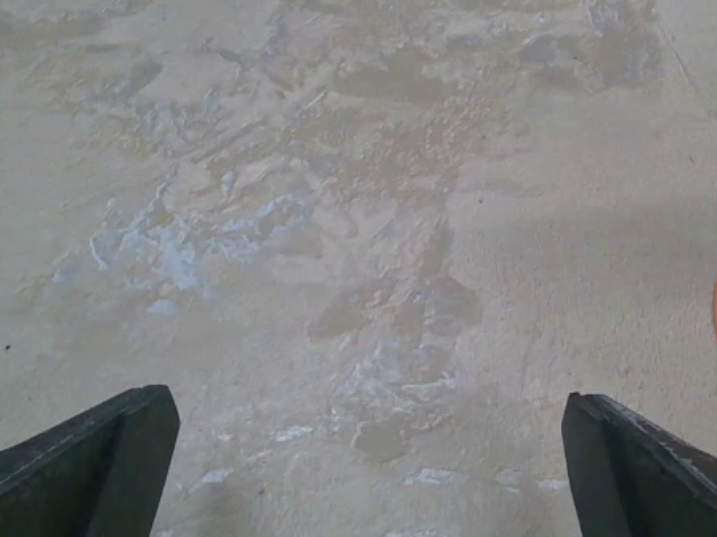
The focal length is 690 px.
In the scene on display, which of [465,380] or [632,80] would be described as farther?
[632,80]

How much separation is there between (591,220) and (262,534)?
129 millimetres

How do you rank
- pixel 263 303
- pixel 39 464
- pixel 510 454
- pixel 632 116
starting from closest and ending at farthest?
pixel 39 464
pixel 510 454
pixel 263 303
pixel 632 116

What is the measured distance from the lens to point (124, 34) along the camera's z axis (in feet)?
0.85

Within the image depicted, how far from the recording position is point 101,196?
222 millimetres

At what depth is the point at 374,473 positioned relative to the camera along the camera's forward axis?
0.17m

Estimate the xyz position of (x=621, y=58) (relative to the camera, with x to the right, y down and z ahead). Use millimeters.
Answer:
(92, -73, 238)

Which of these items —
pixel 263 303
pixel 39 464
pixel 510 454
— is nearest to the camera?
pixel 39 464

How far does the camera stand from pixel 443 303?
195 millimetres

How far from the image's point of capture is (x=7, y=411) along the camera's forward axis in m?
0.19

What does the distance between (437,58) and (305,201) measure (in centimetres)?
7.4

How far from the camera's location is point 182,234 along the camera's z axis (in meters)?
0.21

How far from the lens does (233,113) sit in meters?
0.24

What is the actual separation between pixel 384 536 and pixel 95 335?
0.10m

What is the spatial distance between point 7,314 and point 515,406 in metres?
0.15

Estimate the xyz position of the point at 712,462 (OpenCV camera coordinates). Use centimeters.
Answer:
(5.2, 2.9, 9.7)

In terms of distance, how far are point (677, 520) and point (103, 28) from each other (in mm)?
252

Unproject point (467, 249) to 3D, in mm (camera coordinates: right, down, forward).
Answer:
(33, -6, 203)

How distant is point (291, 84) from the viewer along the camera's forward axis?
0.24m

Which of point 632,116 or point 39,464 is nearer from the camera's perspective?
point 39,464

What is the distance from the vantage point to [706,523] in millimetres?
78

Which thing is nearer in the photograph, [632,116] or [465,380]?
[465,380]

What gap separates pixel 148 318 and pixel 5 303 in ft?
0.14
